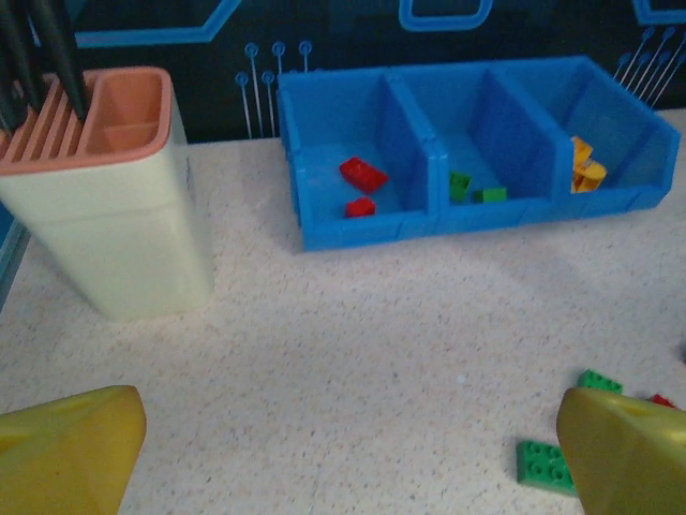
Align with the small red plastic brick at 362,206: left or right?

right

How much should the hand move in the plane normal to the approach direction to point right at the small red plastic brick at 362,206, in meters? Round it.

0.01 to the right; 0.10 down

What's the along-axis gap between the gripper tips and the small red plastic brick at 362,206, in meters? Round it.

0.41

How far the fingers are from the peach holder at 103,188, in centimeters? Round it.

28

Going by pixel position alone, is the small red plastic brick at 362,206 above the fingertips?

yes

